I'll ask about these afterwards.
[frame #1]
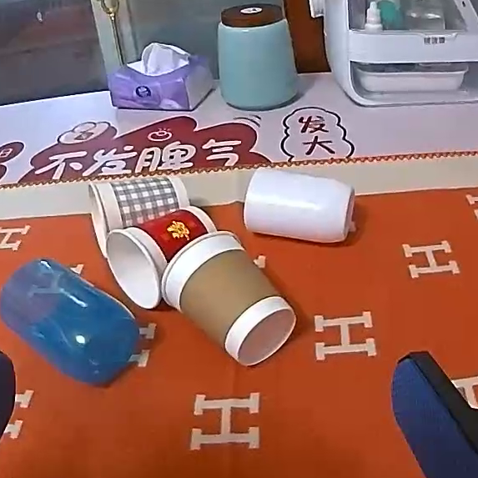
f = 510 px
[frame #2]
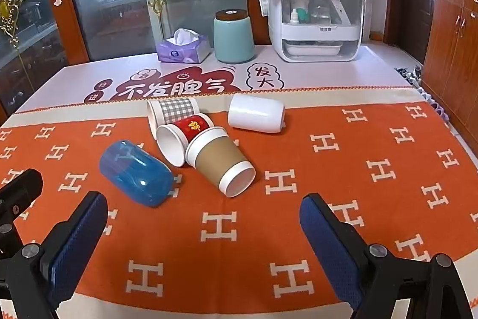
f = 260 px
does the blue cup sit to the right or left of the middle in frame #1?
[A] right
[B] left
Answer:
[B]
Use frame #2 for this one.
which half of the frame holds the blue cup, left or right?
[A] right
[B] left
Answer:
[B]
